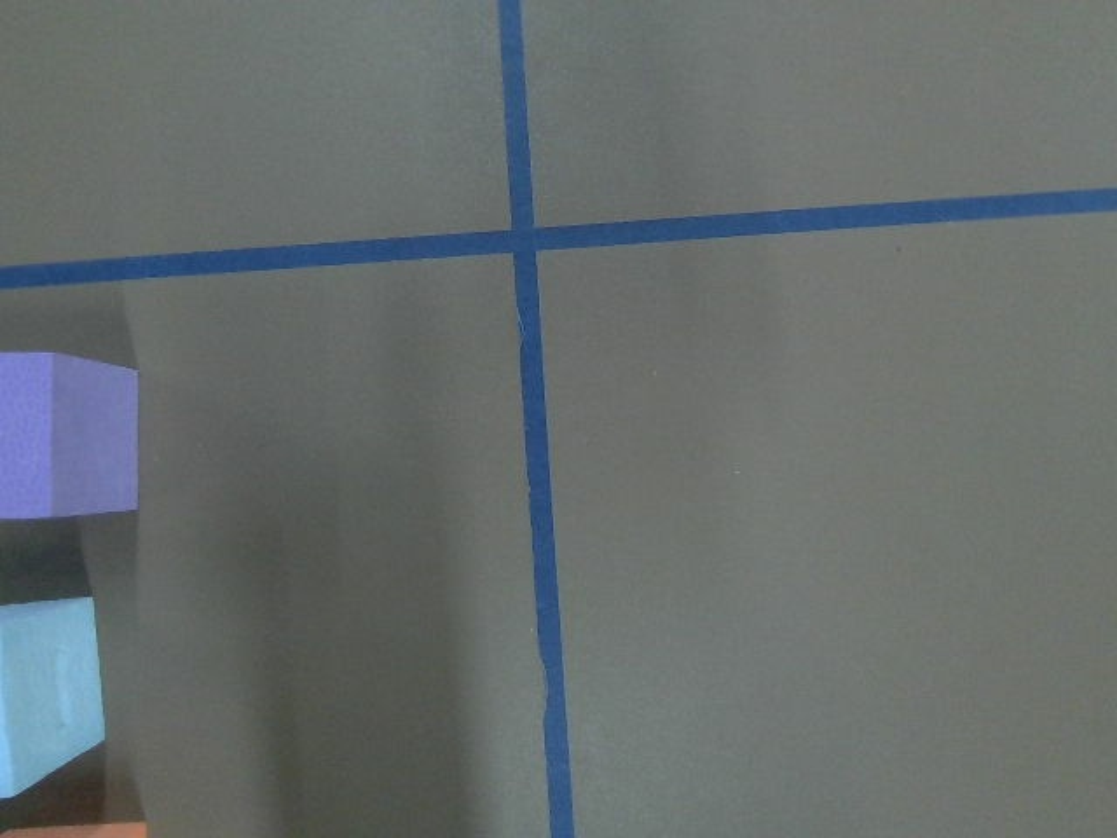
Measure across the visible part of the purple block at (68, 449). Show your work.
Actual span ≈ 6.0 cm
Edge pixels: (68, 357), (68, 515)
Apparent span = 515 - 357 = 158 px
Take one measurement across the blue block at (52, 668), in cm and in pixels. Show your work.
Actual span ≈ 6.5 cm
Edge pixels: (52, 601), (52, 770)
Apparent span = 770 - 601 = 169 px
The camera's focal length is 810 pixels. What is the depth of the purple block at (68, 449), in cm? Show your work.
Distance from the camera = focal length * actual span / apparent span = 810 * 6.0 / 158 = 30.8 cm
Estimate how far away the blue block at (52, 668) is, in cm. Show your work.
Distance from the camera = focal length * actual span / apparent span = 810 * 6.5 / 169 = 31.2 cm
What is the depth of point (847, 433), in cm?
35.1
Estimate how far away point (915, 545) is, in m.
0.349
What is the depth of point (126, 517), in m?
0.350
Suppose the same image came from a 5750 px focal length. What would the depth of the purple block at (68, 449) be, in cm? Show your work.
Distance from the camera = focal length * actual span / apparent span = 5750 * 6.0 / 158 = 218.4 cm
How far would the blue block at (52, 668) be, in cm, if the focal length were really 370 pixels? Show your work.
Distance from the camera = focal length * actual span / apparent span = 370 * 6.5 / 169 = 14.2 cm
